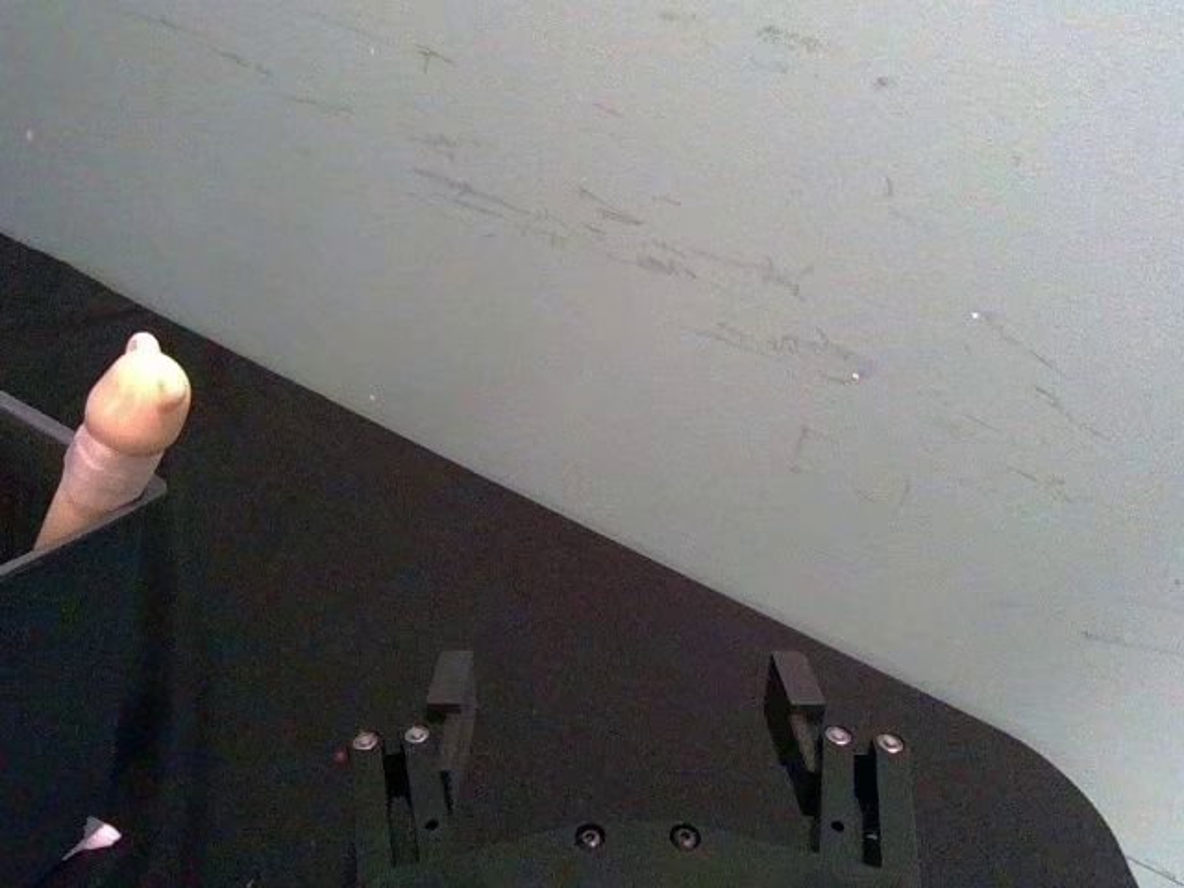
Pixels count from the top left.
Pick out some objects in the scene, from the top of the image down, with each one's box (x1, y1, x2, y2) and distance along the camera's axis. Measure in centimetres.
1. small white object: [126, 331, 161, 353], 14.6 cm
2. beige rubber doll: [35, 333, 191, 549], 14.3 cm
3. black box: [0, 392, 165, 886], 16.0 cm
4. small white object: [63, 816, 122, 860], 21.7 cm

